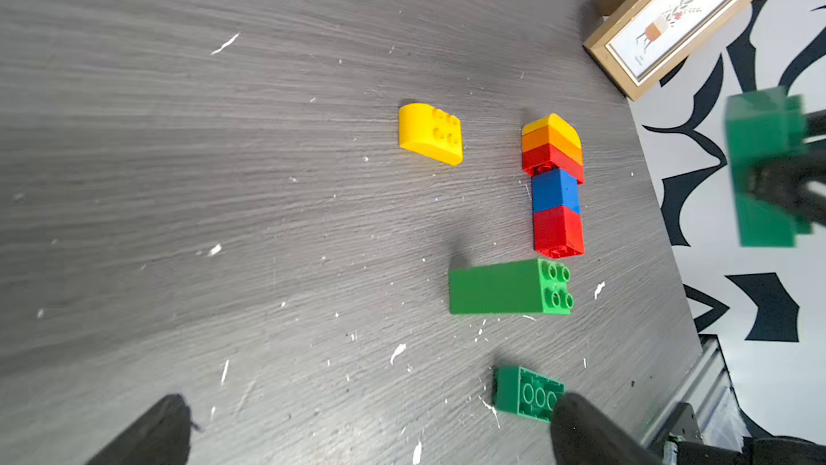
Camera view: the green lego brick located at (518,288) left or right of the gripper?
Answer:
right
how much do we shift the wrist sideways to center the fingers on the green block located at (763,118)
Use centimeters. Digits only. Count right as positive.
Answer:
16.8
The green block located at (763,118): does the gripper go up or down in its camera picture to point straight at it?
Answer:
up
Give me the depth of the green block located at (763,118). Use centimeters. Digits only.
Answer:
15.9
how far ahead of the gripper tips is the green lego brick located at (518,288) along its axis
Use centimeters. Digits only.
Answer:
13.3
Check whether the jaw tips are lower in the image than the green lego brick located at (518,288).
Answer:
yes
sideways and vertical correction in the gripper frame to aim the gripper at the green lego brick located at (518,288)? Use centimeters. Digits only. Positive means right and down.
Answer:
(9.9, 6.8)
